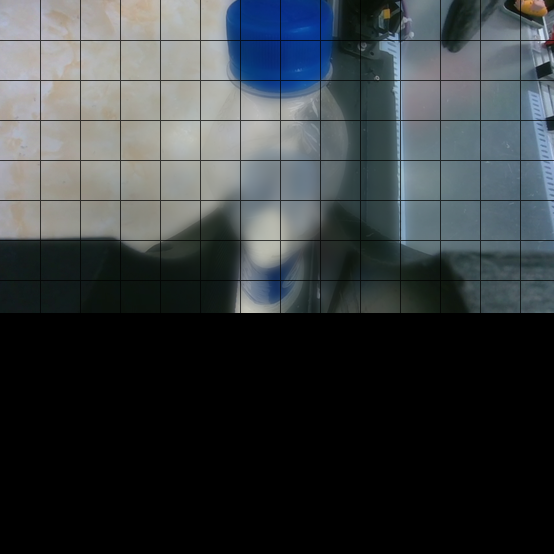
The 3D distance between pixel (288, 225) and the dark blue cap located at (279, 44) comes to 64 mm.
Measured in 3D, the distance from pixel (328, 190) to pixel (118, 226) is 237 mm.
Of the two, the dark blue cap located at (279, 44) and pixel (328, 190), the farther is pixel (328, 190).
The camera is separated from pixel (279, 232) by 107 mm.
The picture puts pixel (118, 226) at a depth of 265 mm.
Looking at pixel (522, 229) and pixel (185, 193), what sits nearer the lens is pixel (185, 193).
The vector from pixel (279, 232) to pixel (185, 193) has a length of 210 mm.
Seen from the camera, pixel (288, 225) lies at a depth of 106 mm.
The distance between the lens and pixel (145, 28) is 322 mm.
